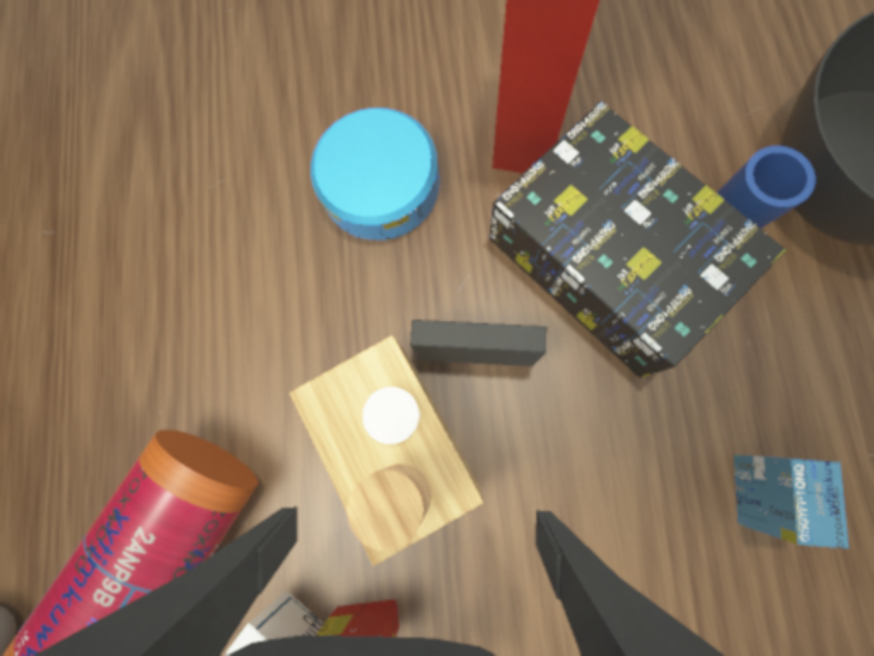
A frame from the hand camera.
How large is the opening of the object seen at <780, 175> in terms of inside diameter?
2.9 centimetres.
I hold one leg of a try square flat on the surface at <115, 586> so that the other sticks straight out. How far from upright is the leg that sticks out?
17°.
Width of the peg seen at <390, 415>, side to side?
2.7 centimetres.
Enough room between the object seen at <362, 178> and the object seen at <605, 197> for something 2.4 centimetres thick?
Yep.
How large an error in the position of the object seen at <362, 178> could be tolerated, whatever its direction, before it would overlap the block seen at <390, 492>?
8.3 centimetres.
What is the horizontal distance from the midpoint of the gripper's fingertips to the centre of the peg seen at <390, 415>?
4.3 centimetres.
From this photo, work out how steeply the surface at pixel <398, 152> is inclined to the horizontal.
0°.
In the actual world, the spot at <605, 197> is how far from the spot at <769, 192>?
11.2 centimetres.
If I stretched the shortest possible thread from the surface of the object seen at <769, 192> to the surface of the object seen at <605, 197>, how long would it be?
0.9 centimetres.
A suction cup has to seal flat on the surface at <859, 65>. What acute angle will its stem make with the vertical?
72°.
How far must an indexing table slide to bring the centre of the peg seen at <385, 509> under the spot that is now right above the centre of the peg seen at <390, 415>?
3.9 centimetres.
